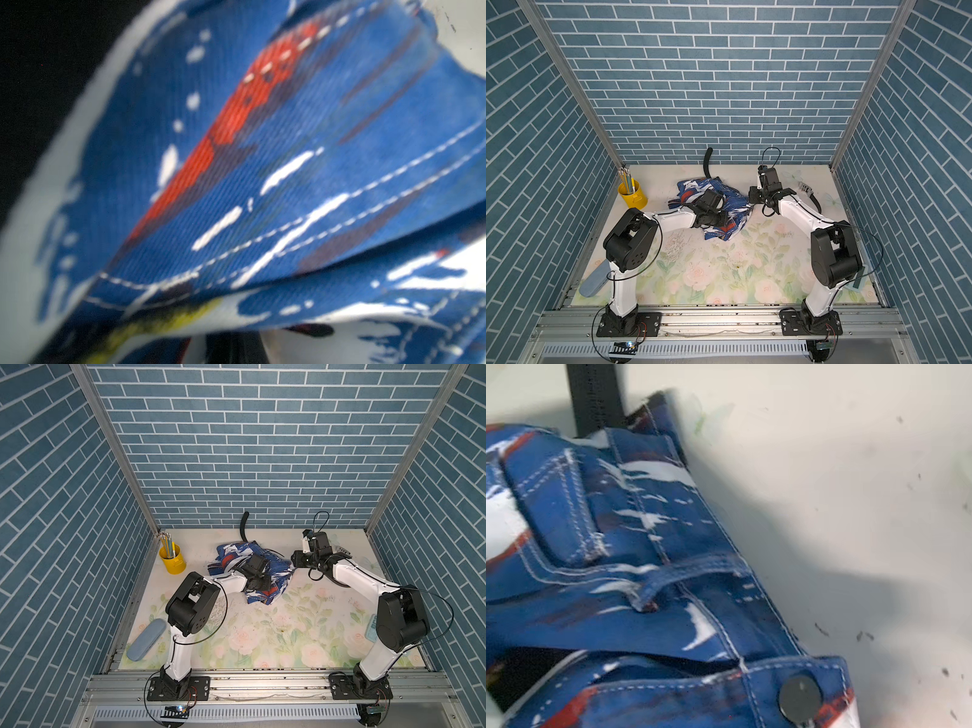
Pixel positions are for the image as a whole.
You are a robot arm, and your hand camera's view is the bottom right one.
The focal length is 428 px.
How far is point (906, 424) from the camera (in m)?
0.27
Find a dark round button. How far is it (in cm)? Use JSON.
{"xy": [802, 696], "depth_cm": 15.9}
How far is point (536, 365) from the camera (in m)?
0.39
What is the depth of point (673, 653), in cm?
15.7
